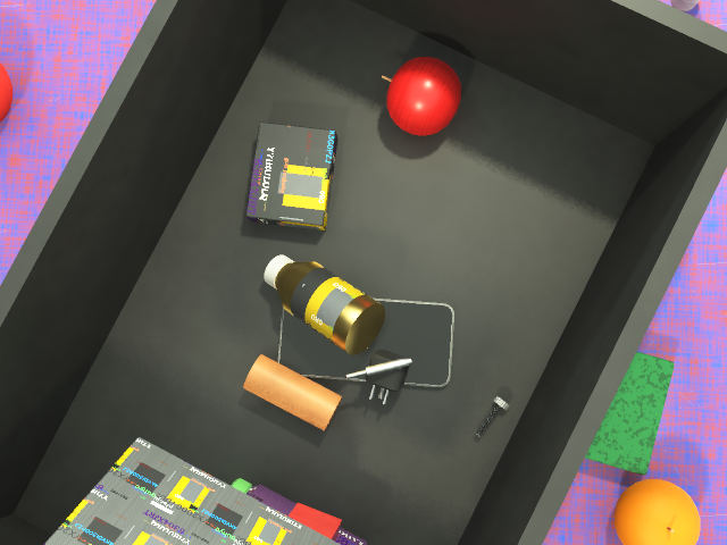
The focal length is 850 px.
### Estimate the real-world distance between the bottle near [326, 303] and the box near [292, 176]. Use a full sentence.
A straight line from the bottle near [326, 303] to the box near [292, 176] would be 12.9 centimetres long.

### Depth to the bottle near [326, 303], please. Use a full sentence.
From the viewpoint of this photo, the bottle near [326, 303] is 71.2 centimetres away.

### If I drew a straight line from the surface at [90, 535] to the cylinder near [292, 392], how long would it be? Use a full sentence.
The straight-line distance between the surface at [90, 535] and the cylinder near [292, 392] is 25.5 centimetres.

### At what distance from the camera does the surface at [443, 128] appear? Use a full sentence.
The z-distance from the camera to the surface at [443, 128] is 79.7 centimetres.

### What depth would a depth sensor at the camera report for the cylinder near [292, 392]? Use a full sentence.
The cylinder near [292, 392] appears at a camera distance of 74.1 centimetres.

### Checking: how far is the plug near [382, 368] from my camera right now? Use a full sentence.
Relative to the camera, the plug near [382, 368] sits at a depth of 72.3 centimetres.

### If I drew a straight line from the plug near [382, 368] to the surface at [512, 216], how long would it be? Use a full sentence.
The distance separating the plug near [382, 368] and the surface at [512, 216] is roughly 19.2 centimetres.

